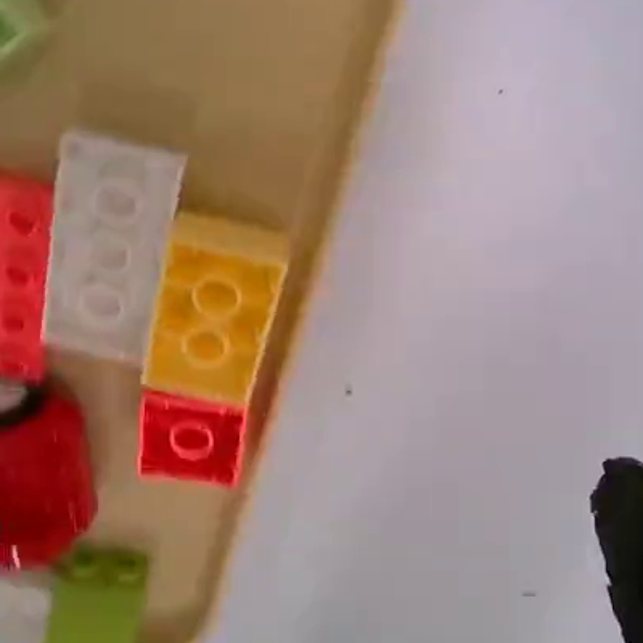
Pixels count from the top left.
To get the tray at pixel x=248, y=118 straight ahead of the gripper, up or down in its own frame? up
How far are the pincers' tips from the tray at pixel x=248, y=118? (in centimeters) 10.0
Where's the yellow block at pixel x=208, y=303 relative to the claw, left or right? left
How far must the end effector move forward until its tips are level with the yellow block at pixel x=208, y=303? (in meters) 0.070
